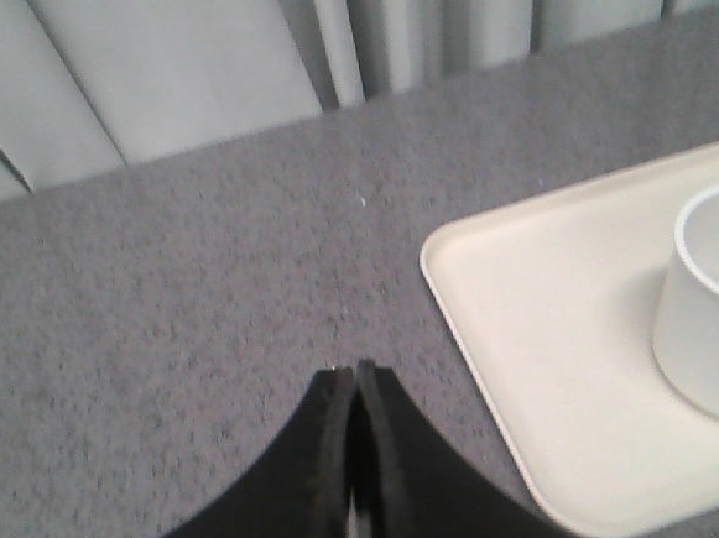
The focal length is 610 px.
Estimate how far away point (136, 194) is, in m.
0.540
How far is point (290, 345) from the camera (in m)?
0.397
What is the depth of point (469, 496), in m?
0.074
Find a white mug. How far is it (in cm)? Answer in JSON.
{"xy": [701, 337], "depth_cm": 29.1}
